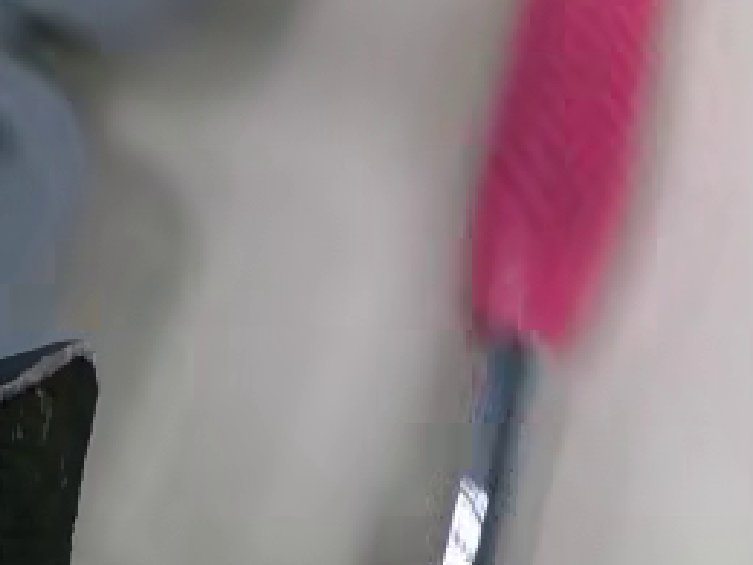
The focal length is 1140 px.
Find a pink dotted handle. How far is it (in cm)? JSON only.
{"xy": [563, 152], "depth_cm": 16.2}
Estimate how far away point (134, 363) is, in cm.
15.3
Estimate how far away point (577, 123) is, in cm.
16.4
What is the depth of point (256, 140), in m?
0.16
